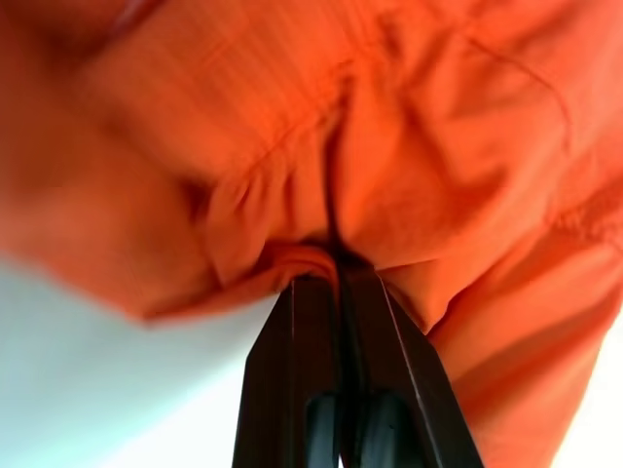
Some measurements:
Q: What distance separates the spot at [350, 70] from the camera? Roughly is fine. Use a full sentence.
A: The spot at [350, 70] is at a depth of 3 inches.
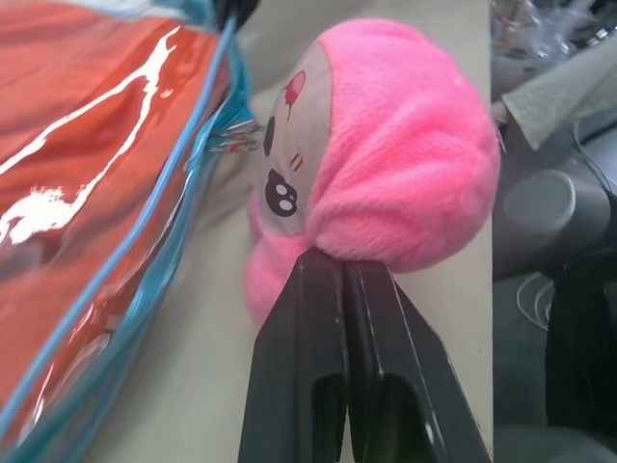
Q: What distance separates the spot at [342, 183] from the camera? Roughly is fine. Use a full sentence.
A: The spot at [342, 183] is at a depth of 3 inches.
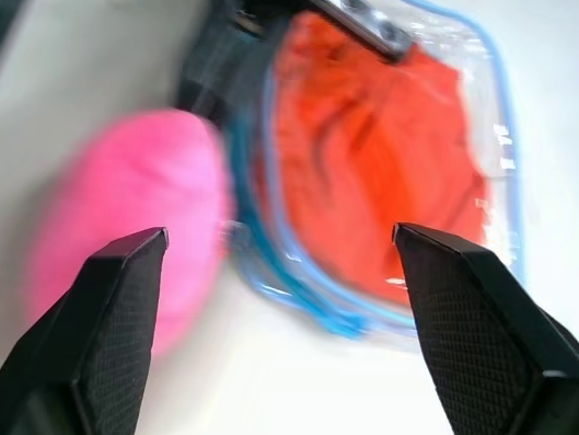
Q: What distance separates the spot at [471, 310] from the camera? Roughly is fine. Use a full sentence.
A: The spot at [471, 310] is at a depth of 3 inches.
